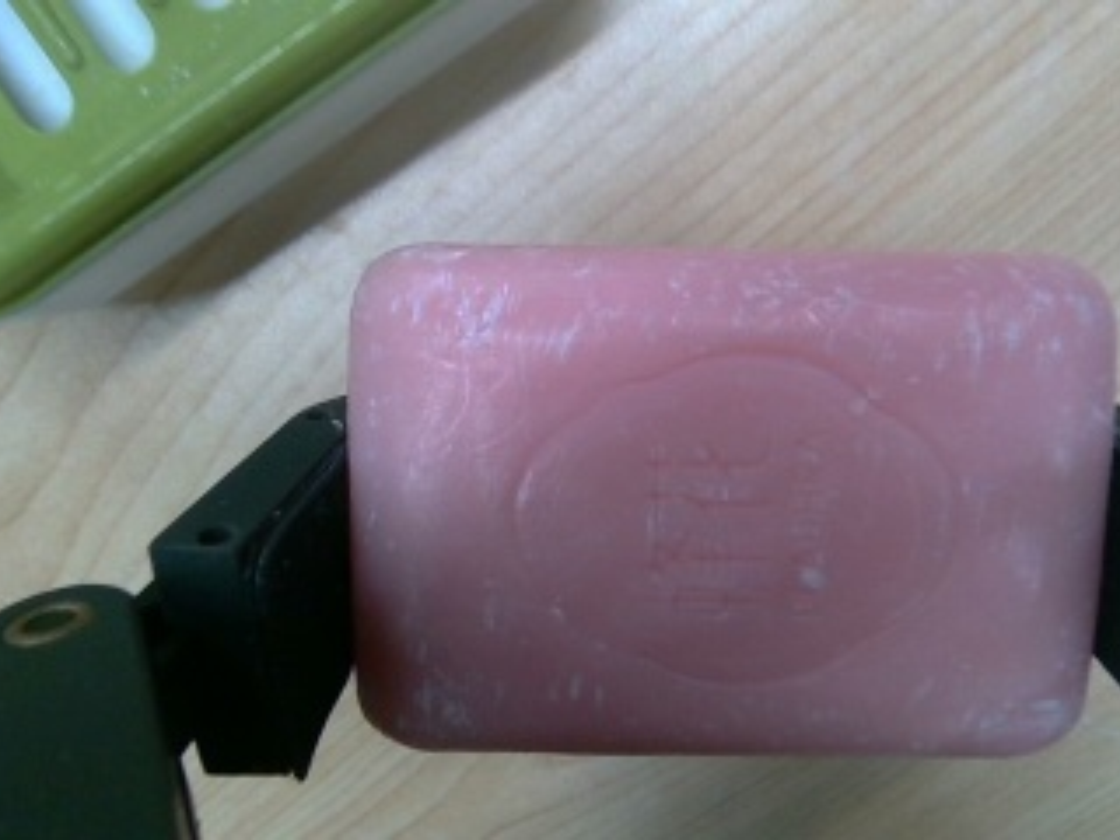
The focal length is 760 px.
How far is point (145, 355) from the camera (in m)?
0.141
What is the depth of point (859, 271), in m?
0.071
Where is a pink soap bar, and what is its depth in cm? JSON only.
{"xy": [729, 467], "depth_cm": 7.1}
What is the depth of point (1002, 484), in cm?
7.1
